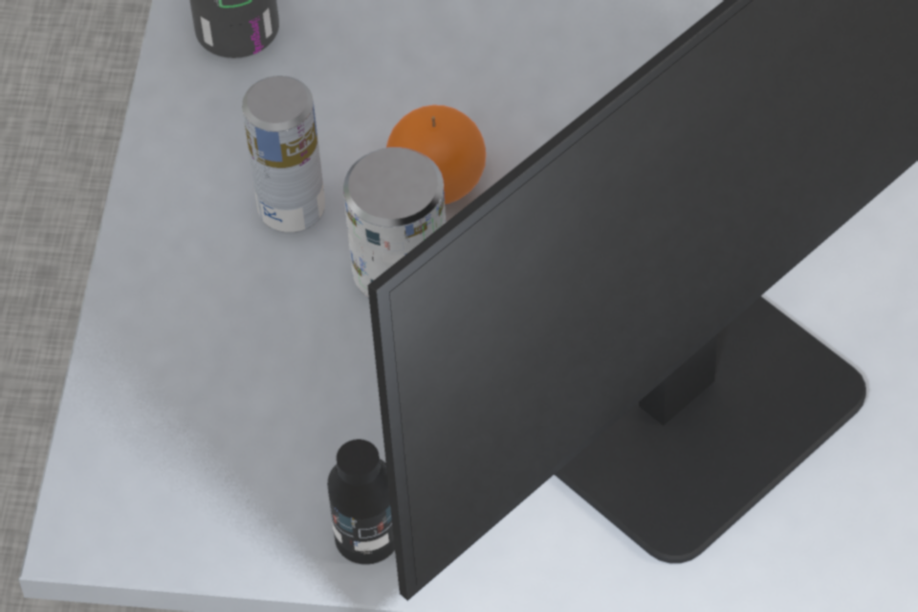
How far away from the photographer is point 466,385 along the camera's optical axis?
1818 mm

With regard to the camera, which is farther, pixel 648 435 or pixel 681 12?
pixel 681 12

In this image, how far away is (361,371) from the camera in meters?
2.17

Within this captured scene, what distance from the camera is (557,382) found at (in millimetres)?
1917

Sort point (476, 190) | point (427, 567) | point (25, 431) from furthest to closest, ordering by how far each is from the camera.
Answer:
1. point (25, 431)
2. point (476, 190)
3. point (427, 567)

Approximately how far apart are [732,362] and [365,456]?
31.4 cm

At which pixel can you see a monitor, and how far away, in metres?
(645, 290), 1.932 metres

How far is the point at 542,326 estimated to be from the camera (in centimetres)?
184.8

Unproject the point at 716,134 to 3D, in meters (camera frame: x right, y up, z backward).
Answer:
(0.166, 0.110, -1.867)

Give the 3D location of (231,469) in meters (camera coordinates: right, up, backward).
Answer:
(-0.167, -0.120, -2.129)

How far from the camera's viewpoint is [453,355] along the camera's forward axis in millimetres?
1780

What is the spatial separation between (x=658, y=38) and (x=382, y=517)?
529mm

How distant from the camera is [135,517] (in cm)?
210.8

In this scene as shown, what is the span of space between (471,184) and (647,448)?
10.34 inches

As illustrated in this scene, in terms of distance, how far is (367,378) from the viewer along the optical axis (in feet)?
7.12

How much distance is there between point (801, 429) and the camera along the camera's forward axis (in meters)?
2.12

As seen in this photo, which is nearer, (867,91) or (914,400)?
(867,91)

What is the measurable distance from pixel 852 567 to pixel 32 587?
0.59 meters
